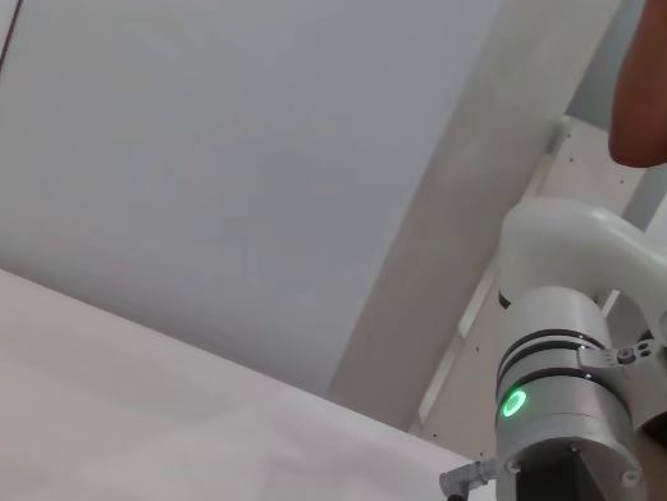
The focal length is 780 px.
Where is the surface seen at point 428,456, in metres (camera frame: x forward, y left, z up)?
(0.717, -0.087, -0.190)

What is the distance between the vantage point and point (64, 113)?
0.726m

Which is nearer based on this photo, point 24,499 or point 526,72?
point 24,499

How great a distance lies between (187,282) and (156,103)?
0.560ft

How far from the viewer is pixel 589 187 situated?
1684 mm

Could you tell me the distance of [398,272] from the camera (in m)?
1.672

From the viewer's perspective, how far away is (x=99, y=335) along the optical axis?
692 mm

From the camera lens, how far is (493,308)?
172.1 centimetres

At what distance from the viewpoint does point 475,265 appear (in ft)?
5.614

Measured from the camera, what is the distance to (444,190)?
1640 millimetres

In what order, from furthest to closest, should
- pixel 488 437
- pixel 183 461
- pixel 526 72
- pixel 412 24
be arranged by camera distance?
pixel 488 437 → pixel 526 72 → pixel 412 24 → pixel 183 461

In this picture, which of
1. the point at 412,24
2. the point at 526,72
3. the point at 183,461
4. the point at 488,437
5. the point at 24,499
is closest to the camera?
the point at 24,499

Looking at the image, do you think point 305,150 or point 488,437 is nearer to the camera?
point 305,150

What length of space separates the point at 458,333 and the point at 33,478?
136.0 cm

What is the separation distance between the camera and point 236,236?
746mm

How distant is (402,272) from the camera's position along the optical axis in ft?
5.500

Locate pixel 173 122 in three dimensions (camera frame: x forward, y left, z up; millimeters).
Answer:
(726, 147, 118)

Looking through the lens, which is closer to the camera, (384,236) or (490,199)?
(384,236)

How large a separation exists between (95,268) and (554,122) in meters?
1.161

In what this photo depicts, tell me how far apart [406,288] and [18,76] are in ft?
3.592

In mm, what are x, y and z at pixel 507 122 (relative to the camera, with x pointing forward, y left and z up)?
(1625, -362, 267)

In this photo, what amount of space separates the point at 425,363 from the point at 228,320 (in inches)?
41.71

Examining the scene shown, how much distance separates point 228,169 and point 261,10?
5.74 inches
